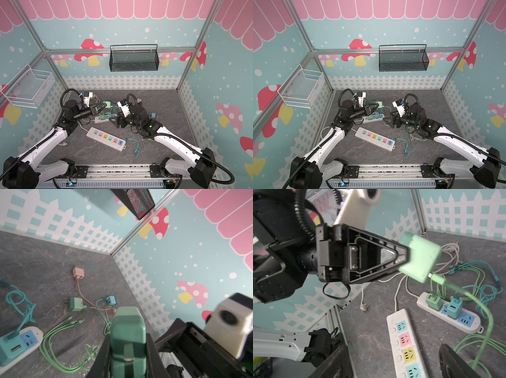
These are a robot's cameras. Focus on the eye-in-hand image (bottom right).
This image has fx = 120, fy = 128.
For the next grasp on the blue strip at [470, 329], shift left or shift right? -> right
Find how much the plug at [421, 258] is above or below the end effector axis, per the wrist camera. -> up 5.8 centimeters
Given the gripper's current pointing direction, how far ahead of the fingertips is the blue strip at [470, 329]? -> 15.7 centimeters
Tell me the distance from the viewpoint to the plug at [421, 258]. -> 12.1 centimeters
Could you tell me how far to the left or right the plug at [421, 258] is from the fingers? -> right 3.0 centimeters
